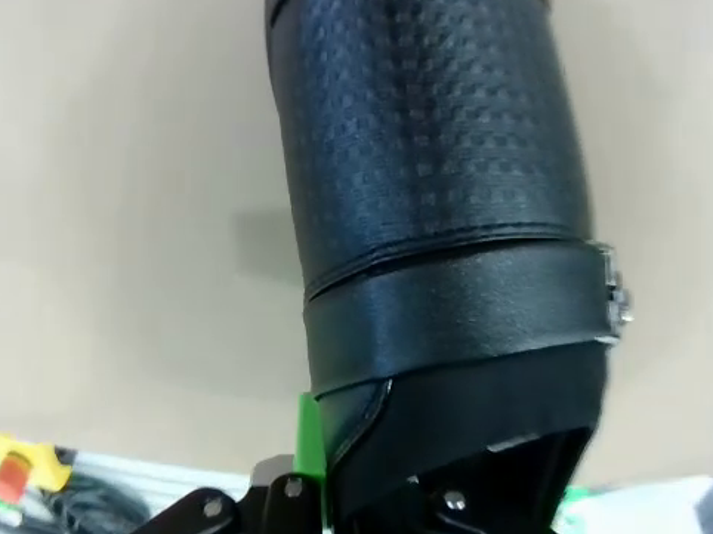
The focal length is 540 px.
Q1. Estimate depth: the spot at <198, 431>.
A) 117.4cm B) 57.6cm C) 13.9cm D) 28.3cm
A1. D

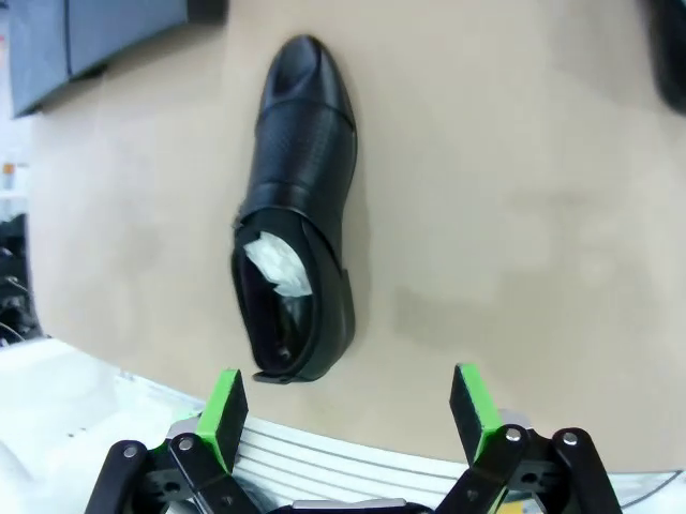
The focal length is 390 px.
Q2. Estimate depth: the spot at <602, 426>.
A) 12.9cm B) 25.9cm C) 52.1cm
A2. B

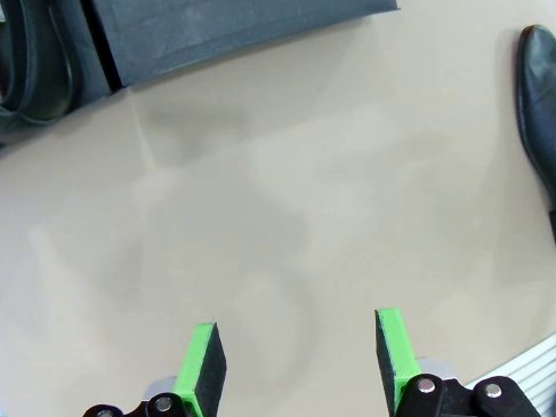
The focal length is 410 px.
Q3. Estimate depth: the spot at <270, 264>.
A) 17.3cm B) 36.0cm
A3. B

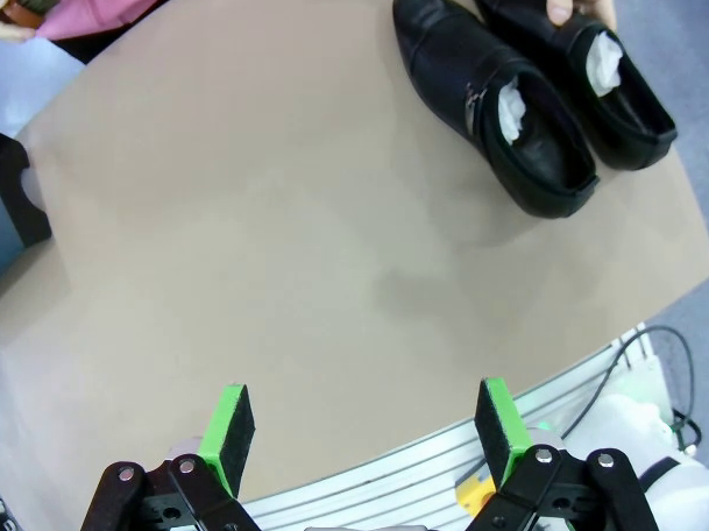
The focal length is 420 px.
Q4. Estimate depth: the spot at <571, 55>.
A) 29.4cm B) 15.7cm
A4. A

